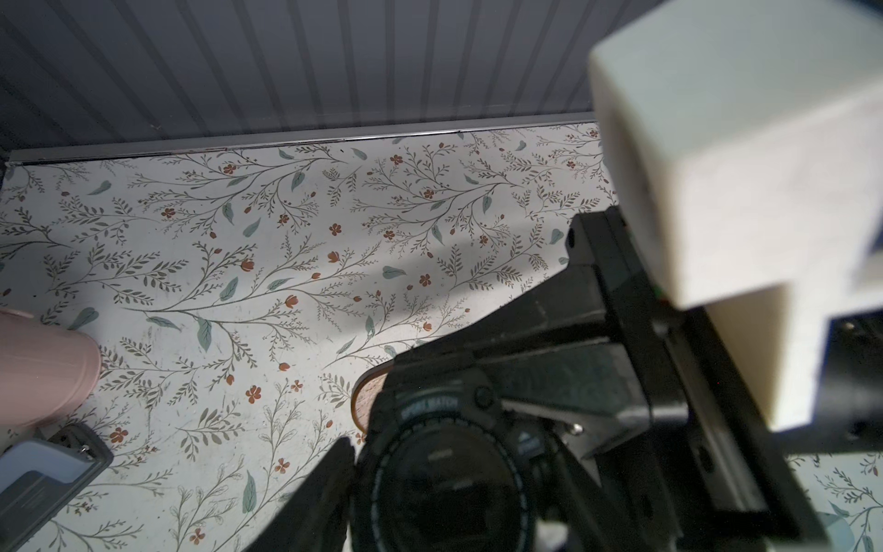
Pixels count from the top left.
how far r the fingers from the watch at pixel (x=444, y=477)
About 1.0 in from the watch at pixel (x=444, y=477).

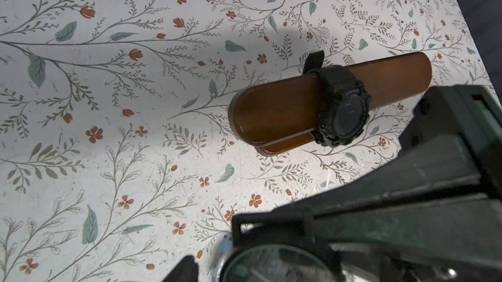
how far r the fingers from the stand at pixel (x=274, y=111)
About 4.7 in from the stand at pixel (x=274, y=111).

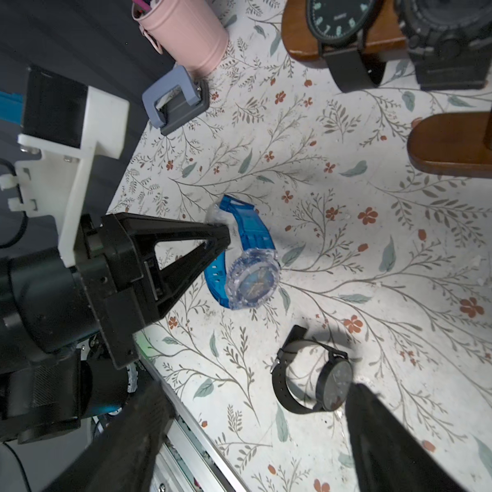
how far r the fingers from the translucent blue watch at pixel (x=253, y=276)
About 2.9 in from the translucent blue watch at pixel (x=253, y=276).

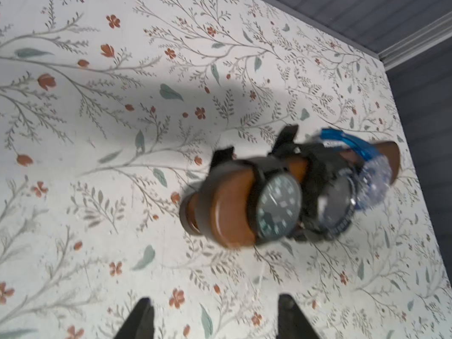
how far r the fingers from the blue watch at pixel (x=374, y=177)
About 7.3 in from the blue watch at pixel (x=374, y=177).

